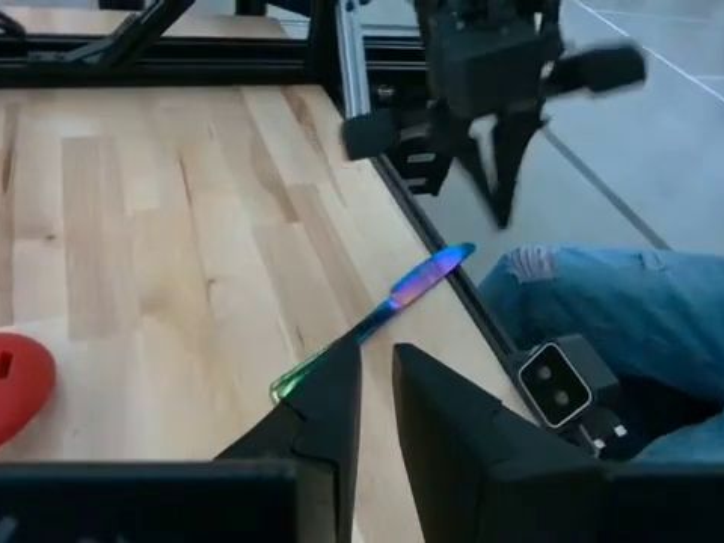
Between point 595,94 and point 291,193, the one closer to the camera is point 595,94.
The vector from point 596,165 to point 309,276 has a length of 72.6 inches.
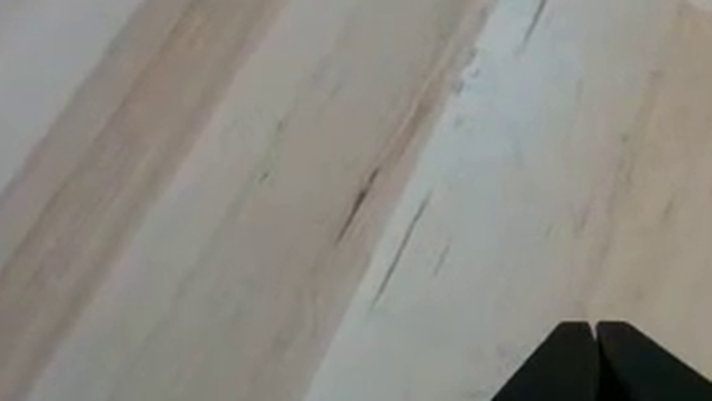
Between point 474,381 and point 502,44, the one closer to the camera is point 474,381.
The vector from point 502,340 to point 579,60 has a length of 3.0 inches.
